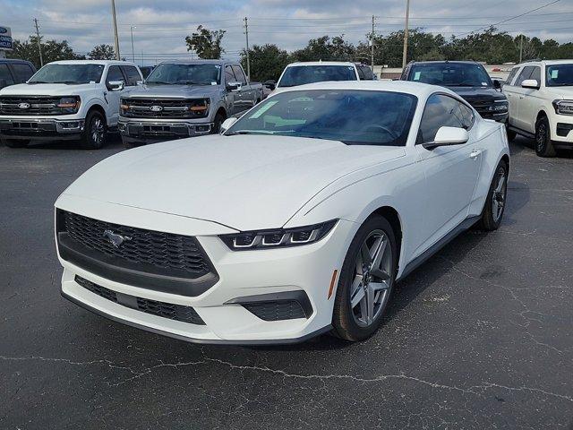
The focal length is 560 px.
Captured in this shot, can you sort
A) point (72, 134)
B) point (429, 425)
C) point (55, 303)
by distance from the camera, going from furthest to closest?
point (72, 134) > point (55, 303) > point (429, 425)

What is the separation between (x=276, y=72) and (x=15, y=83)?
5966 cm

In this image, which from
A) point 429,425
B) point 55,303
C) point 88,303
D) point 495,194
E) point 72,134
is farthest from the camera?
point 72,134

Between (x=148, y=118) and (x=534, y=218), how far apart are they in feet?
24.6

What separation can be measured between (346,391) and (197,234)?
1.14 m

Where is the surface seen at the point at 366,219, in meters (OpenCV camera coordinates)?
(0.46, 0.03, 3.19)

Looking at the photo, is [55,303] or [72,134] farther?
[72,134]

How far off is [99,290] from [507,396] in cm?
230

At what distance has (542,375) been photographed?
3.07m

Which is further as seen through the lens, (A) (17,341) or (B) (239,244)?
(A) (17,341)

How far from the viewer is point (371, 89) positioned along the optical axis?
15.2ft

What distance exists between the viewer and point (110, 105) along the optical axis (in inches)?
501

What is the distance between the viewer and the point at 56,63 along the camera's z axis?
13.1 meters

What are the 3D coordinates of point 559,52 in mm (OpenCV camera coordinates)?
(37512, -22359, 76688)

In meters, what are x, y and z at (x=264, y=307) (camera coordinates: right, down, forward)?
(-0.11, 0.48, 2.86)

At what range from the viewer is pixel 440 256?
5.07 metres

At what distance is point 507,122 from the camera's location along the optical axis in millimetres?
12414

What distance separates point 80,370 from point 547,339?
2812mm

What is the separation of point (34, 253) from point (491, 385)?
409 cm

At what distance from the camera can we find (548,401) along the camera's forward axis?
111 inches

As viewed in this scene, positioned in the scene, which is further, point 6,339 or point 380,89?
point 380,89

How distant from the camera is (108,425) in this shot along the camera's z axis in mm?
2648

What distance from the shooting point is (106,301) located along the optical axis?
3.20 meters
